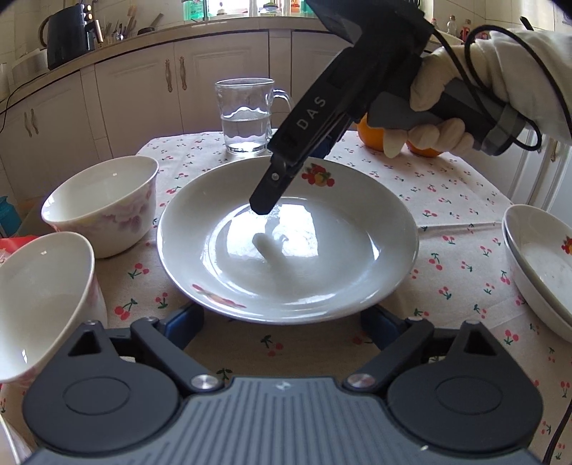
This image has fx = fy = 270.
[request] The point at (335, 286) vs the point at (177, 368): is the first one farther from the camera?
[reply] yes
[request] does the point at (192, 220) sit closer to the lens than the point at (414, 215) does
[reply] yes
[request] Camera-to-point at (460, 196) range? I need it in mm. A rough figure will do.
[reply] 278 mm
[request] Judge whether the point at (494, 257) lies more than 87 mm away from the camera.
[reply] yes
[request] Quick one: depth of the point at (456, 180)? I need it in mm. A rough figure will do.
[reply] 310 mm
